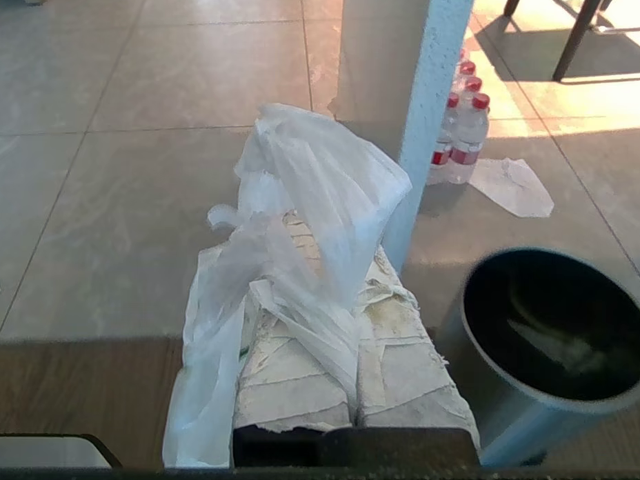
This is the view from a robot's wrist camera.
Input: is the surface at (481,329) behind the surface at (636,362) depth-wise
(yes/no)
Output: Yes
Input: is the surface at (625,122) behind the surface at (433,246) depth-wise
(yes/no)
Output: Yes
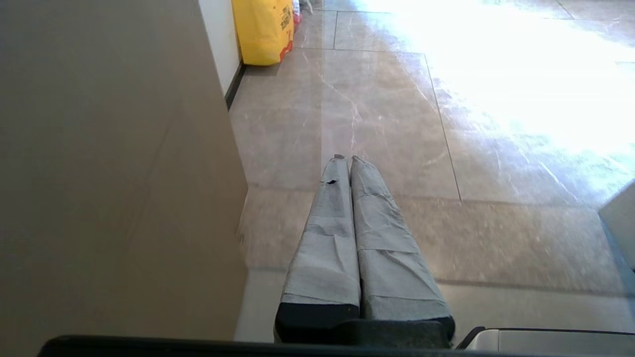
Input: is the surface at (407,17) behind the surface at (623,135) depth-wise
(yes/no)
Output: Yes
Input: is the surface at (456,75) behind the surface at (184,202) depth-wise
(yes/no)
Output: Yes
